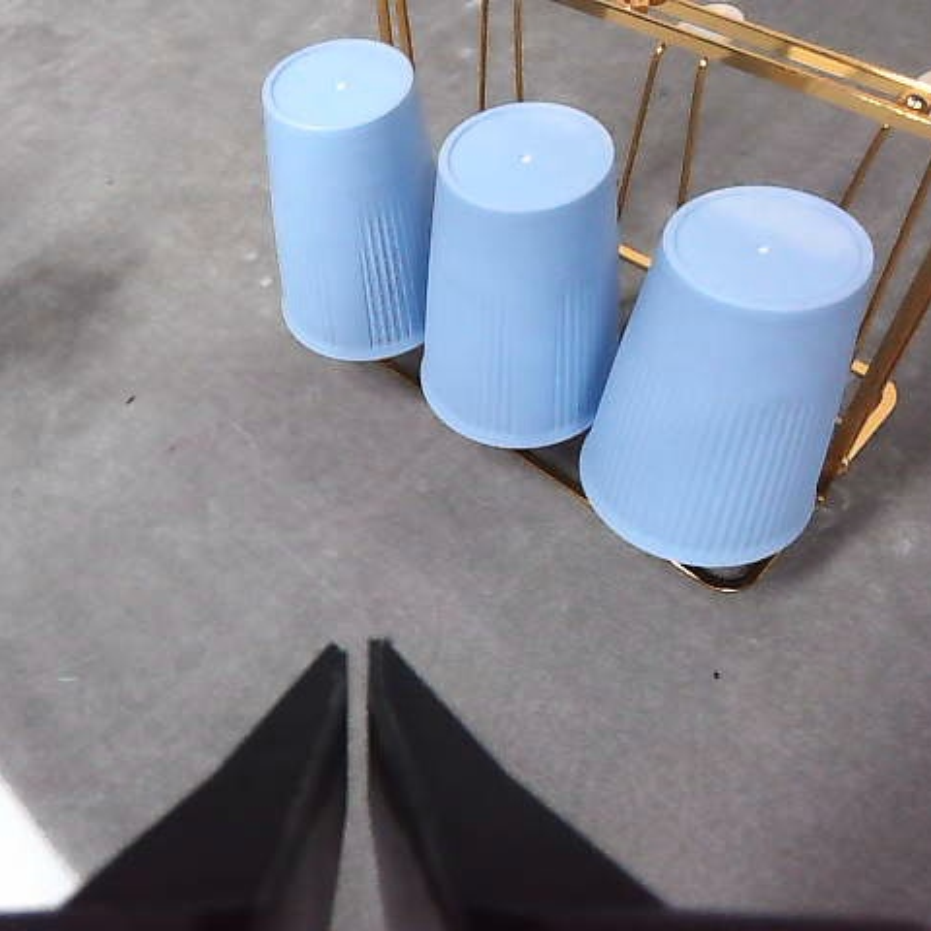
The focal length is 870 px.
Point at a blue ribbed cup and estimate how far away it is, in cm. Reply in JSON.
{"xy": [701, 460], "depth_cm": 25.3}
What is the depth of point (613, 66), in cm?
52.3
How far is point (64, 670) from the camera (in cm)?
37.5
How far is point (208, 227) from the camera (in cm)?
51.1
